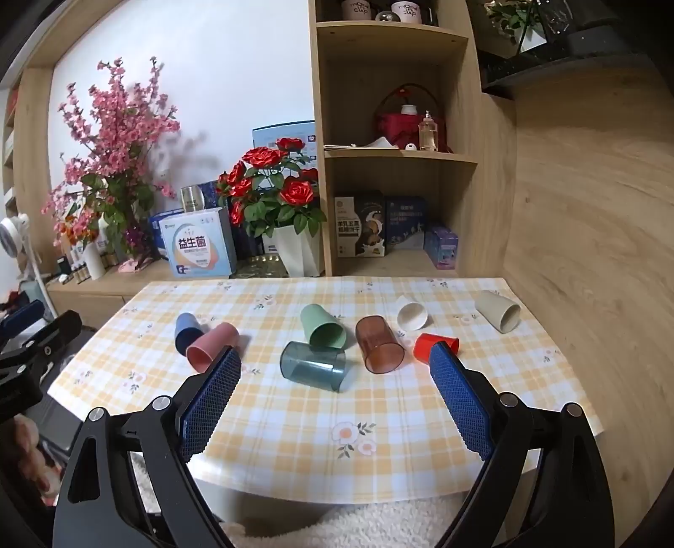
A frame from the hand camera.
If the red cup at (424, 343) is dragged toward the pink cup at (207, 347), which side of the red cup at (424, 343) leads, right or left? left
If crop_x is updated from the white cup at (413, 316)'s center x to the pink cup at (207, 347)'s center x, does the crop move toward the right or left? left
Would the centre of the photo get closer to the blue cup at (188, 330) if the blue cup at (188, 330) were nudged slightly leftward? no
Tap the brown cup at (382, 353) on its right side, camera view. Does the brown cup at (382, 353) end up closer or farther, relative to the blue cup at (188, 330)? closer
